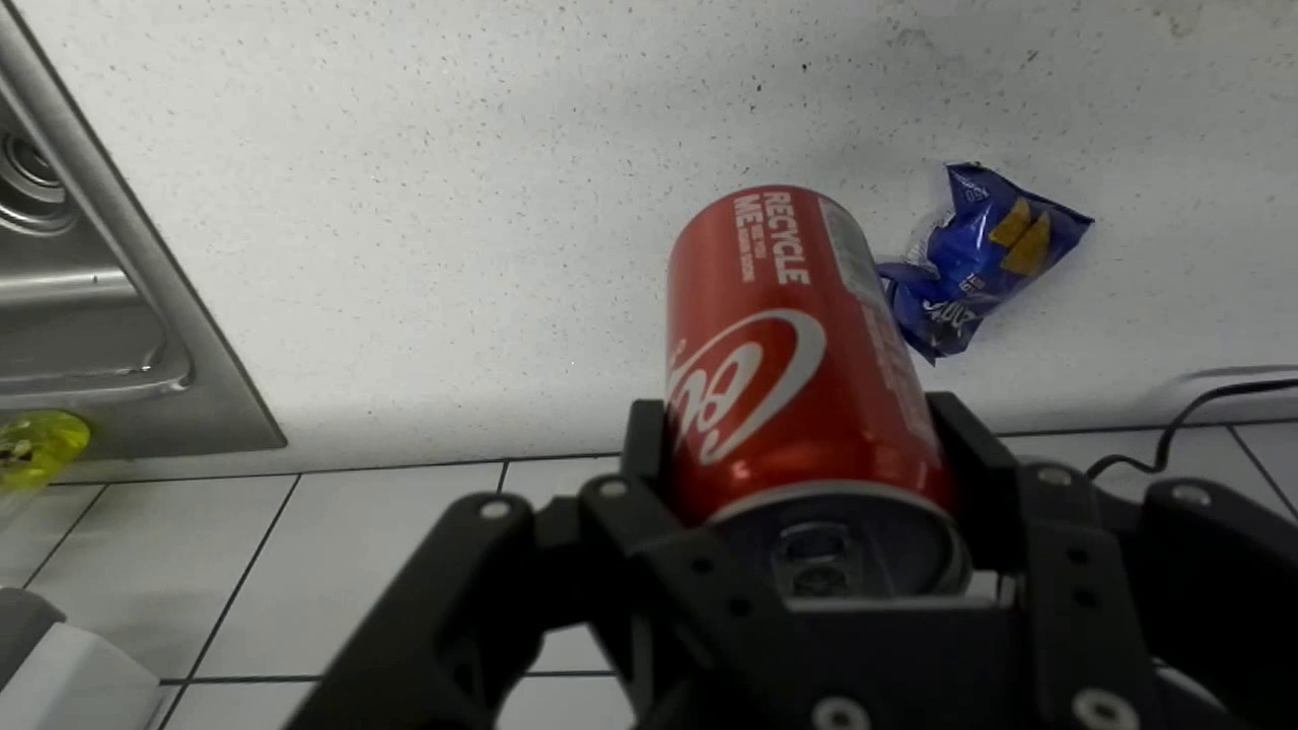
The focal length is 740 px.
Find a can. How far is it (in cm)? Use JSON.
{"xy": [808, 467], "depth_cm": 11.7}
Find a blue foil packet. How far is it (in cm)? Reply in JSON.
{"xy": [1011, 231], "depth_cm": 42.2}
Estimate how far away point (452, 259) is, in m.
0.537
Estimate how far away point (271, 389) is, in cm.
63.7
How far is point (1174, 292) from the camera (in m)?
0.513
